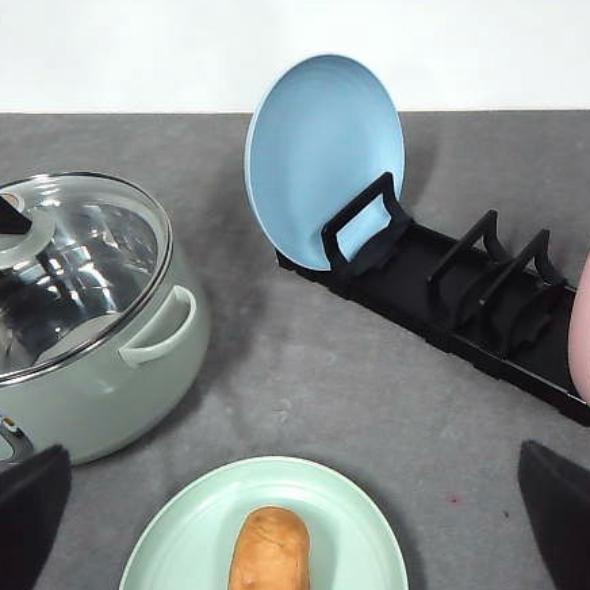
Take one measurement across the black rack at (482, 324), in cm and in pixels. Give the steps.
Real size ≈ 13.0 cm
Edge pixels: (475, 366), (547, 231)
Size in the image = √((547 − 475)² + (366 − 231)²) = 153 px
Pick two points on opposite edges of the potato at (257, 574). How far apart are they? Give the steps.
Real size ≈ 5.0 cm
Edge pixels: (230, 574), (307, 574)
Size in the image = 307 − 230 = 77 px
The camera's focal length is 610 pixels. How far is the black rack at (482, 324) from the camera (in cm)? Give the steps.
Distance = focal length × real size ÷ size in the image = 610 × 13.0 ÷ 153 = 51.8 cm
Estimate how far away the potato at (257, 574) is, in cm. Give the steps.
Distance = focal length × real size ÷ size in the image = 610 × 5.0 ÷ 77 = 39.6 cm
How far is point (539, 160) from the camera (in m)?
0.707
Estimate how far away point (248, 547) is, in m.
0.407
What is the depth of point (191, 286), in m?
0.524
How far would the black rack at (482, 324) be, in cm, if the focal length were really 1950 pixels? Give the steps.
Distance = focal length × real size ÷ size in the image = 1950 × 13.0 ÷ 153 = 165.7 cm
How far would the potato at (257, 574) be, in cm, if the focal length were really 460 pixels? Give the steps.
Distance = focal length × real size ÷ size in the image = 460 × 5.0 ÷ 77 = 29.9 cm
